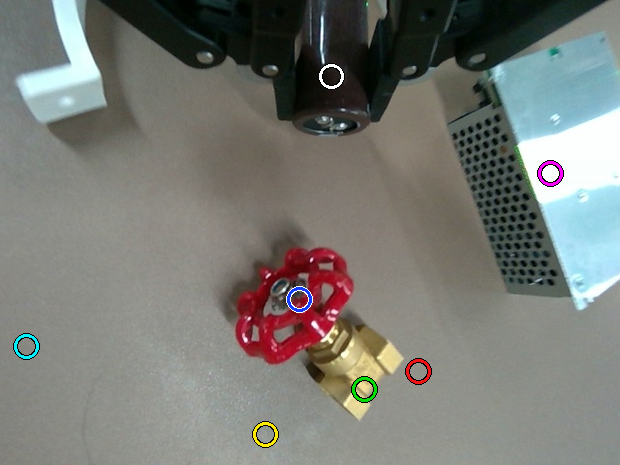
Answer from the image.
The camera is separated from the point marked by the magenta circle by 0.188 m.
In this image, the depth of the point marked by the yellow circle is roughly 0.165 m.
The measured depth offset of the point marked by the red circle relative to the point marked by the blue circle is 0.064 m.
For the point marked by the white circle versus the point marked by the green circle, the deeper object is the point marked by the green circle.
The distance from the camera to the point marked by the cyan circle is 0.138 m.
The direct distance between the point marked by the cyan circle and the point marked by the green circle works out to 0.133 m.
